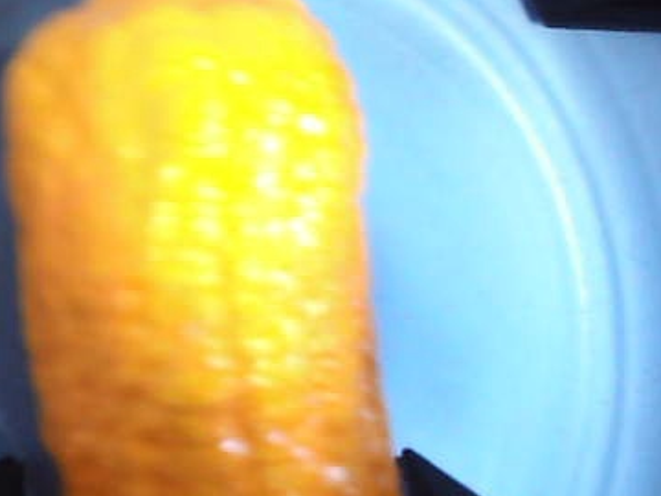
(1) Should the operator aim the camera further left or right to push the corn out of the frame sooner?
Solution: right
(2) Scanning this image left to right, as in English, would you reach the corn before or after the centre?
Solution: before
